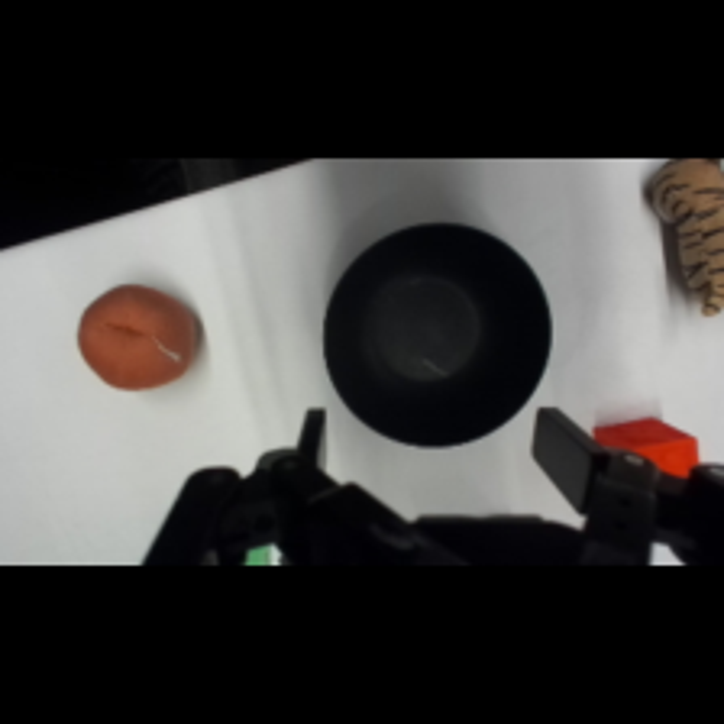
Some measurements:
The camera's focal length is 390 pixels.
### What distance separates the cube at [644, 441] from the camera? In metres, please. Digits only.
0.328

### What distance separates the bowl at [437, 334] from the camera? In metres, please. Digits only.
0.364

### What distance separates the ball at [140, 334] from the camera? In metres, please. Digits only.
0.317

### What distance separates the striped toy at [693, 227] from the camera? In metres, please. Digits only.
0.296

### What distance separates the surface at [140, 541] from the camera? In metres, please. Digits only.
0.431

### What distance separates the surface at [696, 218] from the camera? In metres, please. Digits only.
0.293

